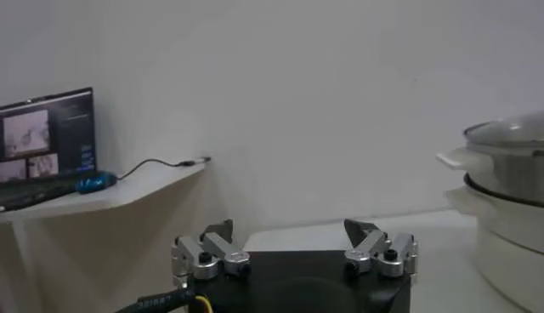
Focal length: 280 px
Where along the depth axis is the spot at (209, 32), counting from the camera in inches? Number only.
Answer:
28.7
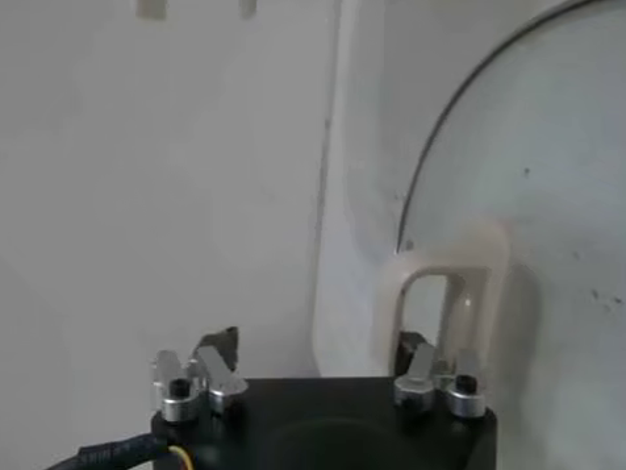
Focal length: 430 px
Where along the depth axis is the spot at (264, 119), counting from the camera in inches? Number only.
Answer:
22.9
